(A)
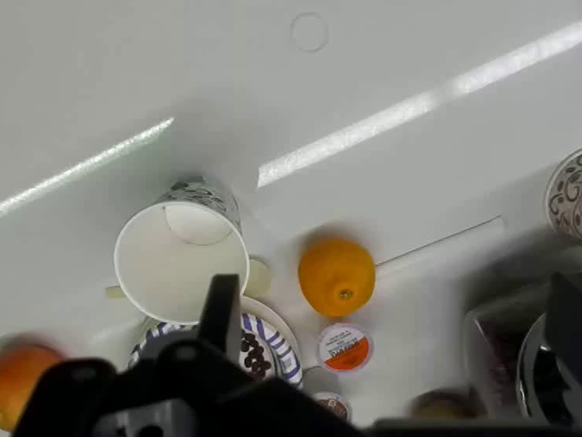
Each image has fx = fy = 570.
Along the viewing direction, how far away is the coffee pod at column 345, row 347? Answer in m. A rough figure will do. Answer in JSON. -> {"answer_m": 0.47}
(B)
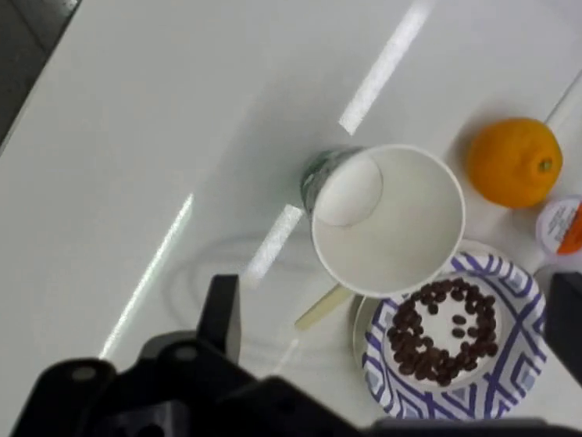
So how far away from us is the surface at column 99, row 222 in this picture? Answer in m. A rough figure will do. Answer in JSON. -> {"answer_m": 0.40}
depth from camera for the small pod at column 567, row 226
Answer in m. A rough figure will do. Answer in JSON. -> {"answer_m": 0.41}
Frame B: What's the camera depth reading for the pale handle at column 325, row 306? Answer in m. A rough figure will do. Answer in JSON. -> {"answer_m": 0.45}
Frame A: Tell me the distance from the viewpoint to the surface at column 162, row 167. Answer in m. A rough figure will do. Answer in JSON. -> {"answer_m": 0.46}
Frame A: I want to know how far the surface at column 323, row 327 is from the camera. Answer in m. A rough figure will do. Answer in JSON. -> {"answer_m": 0.52}
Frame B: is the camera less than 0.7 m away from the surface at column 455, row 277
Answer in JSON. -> {"answer": true}
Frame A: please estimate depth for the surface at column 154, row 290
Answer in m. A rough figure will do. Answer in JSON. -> {"answer_m": 0.40}
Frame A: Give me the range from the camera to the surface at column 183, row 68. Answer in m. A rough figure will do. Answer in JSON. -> {"answer_m": 0.44}
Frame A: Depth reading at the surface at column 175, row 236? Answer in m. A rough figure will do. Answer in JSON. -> {"answer_m": 0.47}
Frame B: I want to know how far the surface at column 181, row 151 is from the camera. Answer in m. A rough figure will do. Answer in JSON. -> {"answer_m": 0.40}
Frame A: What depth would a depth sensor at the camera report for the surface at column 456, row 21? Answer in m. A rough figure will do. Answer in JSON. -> {"answer_m": 0.43}
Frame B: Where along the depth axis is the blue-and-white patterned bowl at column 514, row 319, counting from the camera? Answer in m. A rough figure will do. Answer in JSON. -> {"answer_m": 0.46}
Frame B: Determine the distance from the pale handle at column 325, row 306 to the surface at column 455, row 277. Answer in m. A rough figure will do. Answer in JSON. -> {"answer_m": 0.11}
